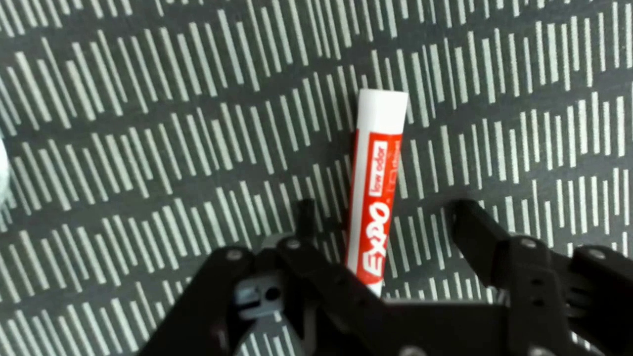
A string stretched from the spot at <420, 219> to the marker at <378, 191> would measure 3.7 cm.
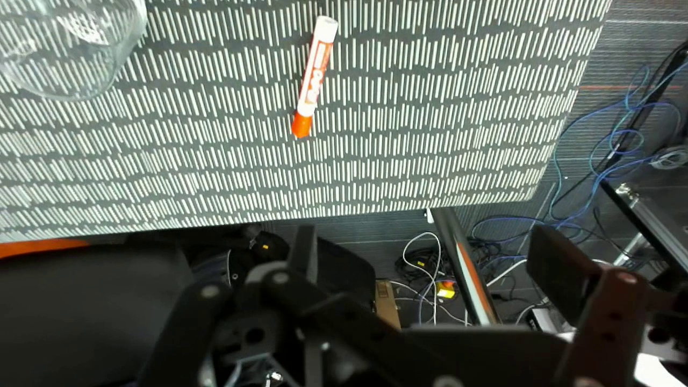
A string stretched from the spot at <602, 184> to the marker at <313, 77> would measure 134.9 cm.
